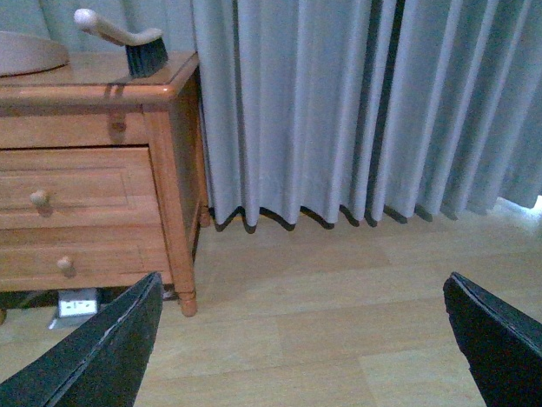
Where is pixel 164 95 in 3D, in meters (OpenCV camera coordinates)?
(-0.156, -0.159, 0.510)

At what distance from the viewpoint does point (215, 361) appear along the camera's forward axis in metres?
0.70

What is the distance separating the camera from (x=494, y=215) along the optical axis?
3.836 feet

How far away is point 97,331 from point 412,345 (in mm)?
792

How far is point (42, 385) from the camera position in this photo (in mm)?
61

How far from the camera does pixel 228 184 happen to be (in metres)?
0.96

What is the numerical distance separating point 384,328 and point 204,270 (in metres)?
0.49

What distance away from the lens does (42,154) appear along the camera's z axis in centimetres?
55.3

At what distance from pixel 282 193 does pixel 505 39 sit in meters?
0.66

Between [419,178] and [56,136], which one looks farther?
[419,178]

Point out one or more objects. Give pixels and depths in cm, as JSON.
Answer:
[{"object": "brush", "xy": [135, 43], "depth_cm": 55.1}]

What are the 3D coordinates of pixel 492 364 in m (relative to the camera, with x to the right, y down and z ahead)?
(0.053, 0.038, 0.081)

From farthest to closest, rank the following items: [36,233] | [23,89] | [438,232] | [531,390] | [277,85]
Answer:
[438,232], [277,85], [36,233], [23,89], [531,390]

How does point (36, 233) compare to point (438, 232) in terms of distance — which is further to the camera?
point (438, 232)

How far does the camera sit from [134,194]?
0.59m

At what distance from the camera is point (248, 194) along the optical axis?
0.96 m

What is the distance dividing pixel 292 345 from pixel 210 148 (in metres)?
0.52

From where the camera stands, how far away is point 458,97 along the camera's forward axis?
85.9 centimetres
